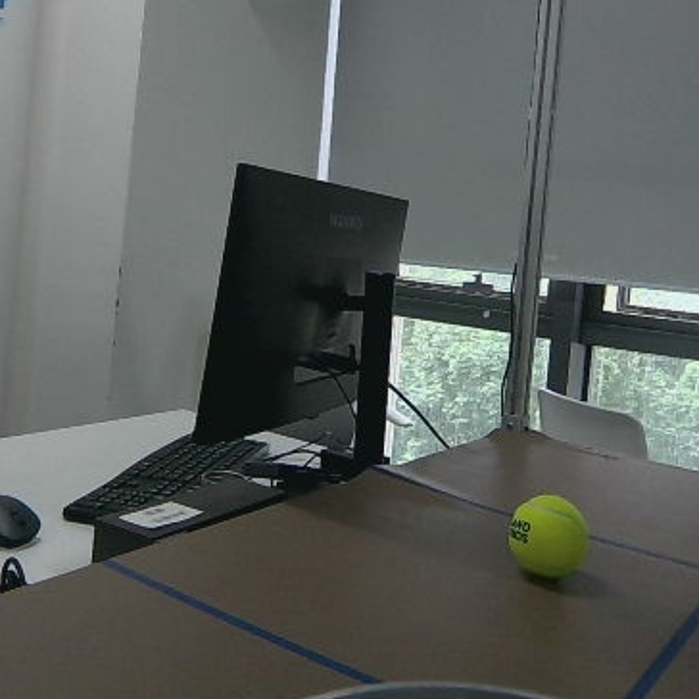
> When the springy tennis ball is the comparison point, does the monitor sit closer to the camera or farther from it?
Farther
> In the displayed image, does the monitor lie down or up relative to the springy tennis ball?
Up
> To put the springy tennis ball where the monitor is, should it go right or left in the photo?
Left
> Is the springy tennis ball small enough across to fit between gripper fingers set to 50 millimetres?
No
